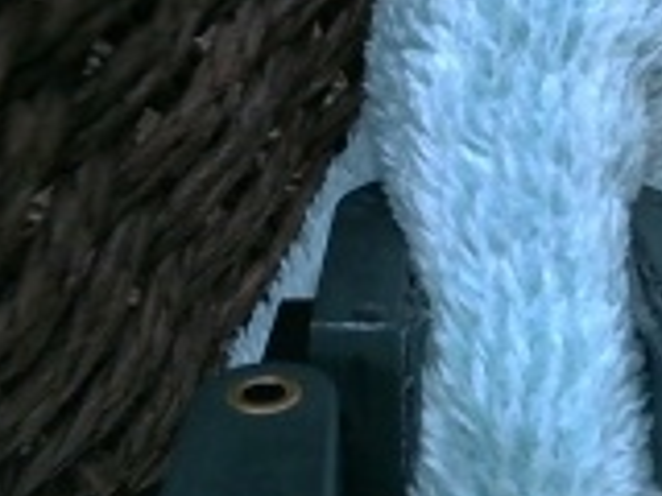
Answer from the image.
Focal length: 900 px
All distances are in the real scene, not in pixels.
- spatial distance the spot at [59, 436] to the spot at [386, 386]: 5.7 cm
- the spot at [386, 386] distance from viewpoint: 7.5 cm
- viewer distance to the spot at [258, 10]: 10.8 cm
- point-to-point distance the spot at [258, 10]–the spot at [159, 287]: 3.8 cm
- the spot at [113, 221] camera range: 10.7 cm
